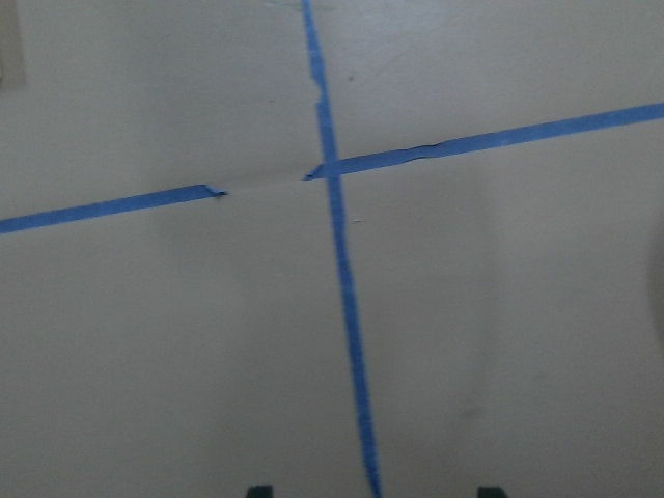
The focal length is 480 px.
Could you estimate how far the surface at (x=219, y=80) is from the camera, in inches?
12.8 inches
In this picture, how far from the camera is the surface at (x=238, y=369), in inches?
12.6 inches
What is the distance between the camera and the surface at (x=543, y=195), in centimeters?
30.6 centimeters
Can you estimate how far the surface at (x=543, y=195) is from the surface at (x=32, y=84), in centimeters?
35.7 centimeters
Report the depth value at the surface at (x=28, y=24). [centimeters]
33.9 centimeters
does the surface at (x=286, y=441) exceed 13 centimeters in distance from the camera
yes
